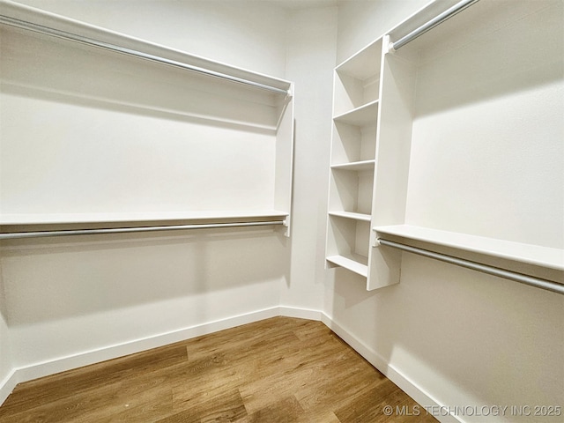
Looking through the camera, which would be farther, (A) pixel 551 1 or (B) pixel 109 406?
(B) pixel 109 406

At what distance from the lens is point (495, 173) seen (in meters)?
1.00

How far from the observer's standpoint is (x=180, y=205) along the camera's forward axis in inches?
66.6

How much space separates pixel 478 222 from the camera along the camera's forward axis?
1058 millimetres

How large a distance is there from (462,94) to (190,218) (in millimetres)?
1708

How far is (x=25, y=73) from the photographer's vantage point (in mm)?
1260

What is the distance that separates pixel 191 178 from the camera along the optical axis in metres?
1.72

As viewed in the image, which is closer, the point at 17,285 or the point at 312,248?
the point at 17,285

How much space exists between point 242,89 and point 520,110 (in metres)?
1.70

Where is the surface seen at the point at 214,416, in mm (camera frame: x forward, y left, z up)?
(1196, 367, -1116)

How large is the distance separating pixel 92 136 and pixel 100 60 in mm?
480

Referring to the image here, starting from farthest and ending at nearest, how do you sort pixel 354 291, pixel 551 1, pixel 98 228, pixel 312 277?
pixel 312 277 > pixel 354 291 > pixel 98 228 > pixel 551 1

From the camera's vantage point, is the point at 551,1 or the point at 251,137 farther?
the point at 251,137

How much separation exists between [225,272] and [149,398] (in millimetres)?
884

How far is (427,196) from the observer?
1.27 metres

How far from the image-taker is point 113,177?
1481 millimetres

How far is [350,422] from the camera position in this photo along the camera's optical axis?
119 cm

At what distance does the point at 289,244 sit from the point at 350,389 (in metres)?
1.14

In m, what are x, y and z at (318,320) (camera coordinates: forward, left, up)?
(2.11, -0.35, -1.05)

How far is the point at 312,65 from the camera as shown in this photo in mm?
1956

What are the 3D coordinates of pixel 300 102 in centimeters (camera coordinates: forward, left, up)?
(198, -17, 98)

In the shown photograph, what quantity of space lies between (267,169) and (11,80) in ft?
5.35

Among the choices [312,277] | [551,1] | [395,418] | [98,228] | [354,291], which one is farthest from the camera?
[312,277]
